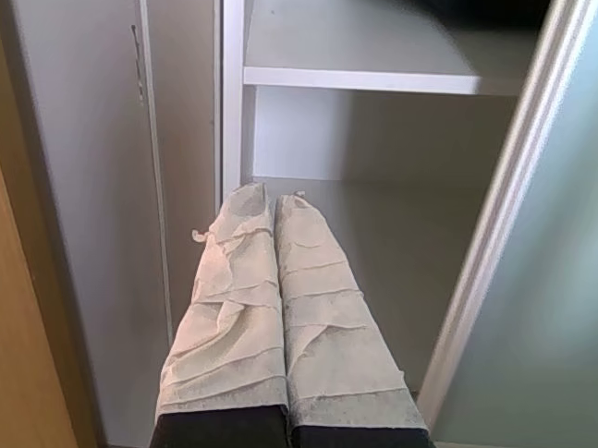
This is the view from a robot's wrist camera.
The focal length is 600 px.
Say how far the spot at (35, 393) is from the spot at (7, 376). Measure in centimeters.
3.0

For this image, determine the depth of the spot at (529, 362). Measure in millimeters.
683

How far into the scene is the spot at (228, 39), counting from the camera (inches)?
17.5

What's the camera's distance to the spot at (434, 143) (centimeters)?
108.8

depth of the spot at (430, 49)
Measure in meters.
0.607

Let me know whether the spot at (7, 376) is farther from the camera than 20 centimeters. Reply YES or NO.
YES

